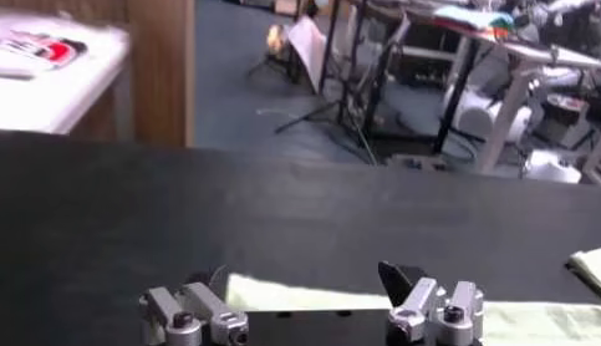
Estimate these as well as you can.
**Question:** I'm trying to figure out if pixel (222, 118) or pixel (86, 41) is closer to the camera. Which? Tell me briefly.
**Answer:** Pixel (86, 41).

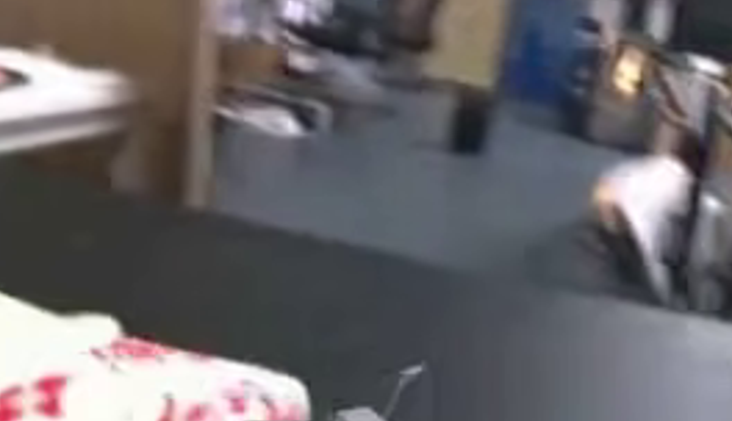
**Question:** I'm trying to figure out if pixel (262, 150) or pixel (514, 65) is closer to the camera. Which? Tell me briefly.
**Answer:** Pixel (262, 150).

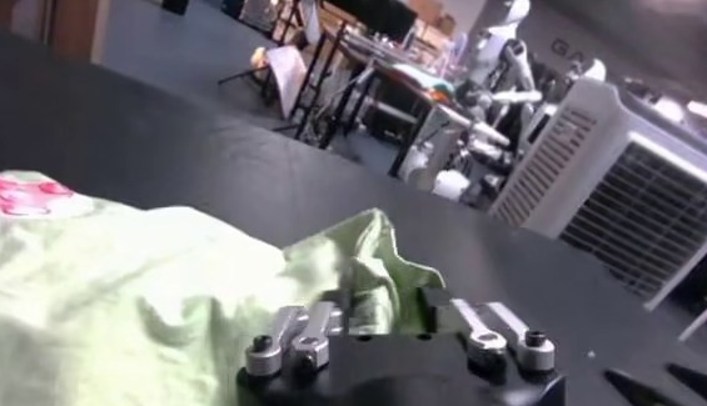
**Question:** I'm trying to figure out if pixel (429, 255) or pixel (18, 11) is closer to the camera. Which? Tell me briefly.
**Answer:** Pixel (429, 255).

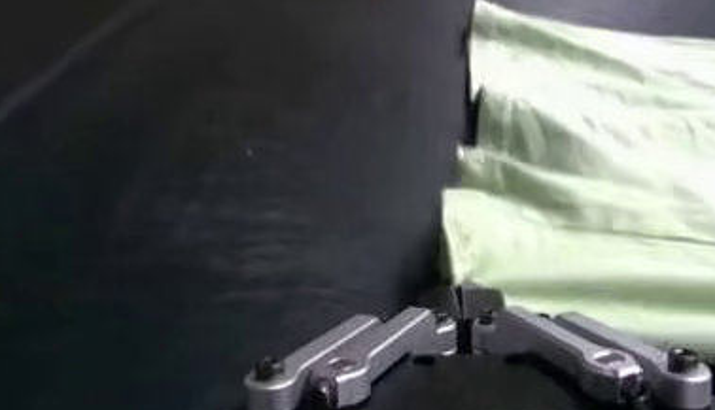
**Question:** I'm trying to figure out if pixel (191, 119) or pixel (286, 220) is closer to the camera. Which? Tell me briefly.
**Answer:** Pixel (286, 220).

